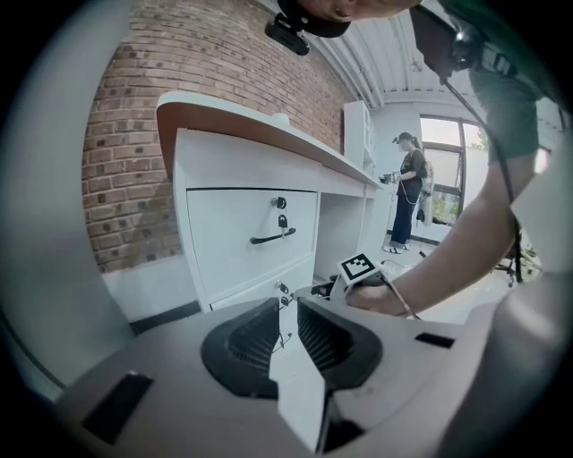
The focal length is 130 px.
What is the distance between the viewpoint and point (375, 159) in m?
2.049

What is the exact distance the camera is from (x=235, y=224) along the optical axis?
7.98 inches

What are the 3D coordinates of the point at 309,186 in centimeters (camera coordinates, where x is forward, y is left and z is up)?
(31.5, -4.8, 10.2)

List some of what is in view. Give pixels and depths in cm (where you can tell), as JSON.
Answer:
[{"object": "lock", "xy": [281, 205], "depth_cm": 23.4}, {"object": "black handle", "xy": [272, 236], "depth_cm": 24.5}, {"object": "person", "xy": [412, 196]}, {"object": "brick wall", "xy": [125, 133]}]

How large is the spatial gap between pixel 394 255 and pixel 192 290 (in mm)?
1972

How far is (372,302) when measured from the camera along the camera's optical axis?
187mm

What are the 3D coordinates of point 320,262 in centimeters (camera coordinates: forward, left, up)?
(100.0, -23.4, -26.0)

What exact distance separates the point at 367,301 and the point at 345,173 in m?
0.423

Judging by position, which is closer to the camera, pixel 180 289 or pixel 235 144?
pixel 235 144

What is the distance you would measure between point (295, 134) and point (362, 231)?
3.346ft

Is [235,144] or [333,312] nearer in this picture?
[333,312]

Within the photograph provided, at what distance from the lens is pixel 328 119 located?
123.2 cm

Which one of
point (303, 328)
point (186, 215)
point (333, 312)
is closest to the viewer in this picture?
point (333, 312)

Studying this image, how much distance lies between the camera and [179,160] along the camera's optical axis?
0.125 meters

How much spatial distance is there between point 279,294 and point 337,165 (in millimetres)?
375

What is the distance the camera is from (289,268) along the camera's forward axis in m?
0.322

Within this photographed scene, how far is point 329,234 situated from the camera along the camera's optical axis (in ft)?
2.960

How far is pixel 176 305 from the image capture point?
52.2 cm
